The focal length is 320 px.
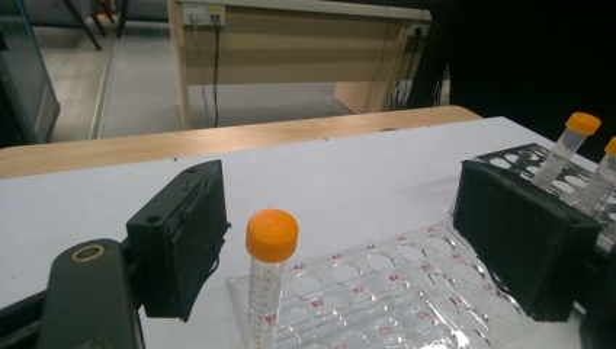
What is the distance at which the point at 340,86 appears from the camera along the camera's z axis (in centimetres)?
231.8

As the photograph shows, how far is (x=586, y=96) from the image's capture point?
37.39 inches

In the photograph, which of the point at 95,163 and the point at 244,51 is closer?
the point at 95,163

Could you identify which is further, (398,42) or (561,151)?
(398,42)

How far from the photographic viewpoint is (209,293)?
0.23m

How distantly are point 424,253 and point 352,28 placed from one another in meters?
1.58

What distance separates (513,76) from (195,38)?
1.28 meters

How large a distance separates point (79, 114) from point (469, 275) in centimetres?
222.9

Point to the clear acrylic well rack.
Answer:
(406,290)

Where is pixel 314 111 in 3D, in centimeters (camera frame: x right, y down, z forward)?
(4.6, -44.1, 220.8)

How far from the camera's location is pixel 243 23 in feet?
4.57

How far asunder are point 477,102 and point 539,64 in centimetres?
28.8

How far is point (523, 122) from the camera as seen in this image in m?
1.15

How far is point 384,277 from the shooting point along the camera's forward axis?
178 mm

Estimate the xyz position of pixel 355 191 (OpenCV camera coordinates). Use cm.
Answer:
(5.3, 1.9, 35.6)

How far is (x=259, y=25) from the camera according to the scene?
1.42 metres

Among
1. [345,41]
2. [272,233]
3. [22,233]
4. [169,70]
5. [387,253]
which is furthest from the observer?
[169,70]

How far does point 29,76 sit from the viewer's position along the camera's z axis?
129.7cm
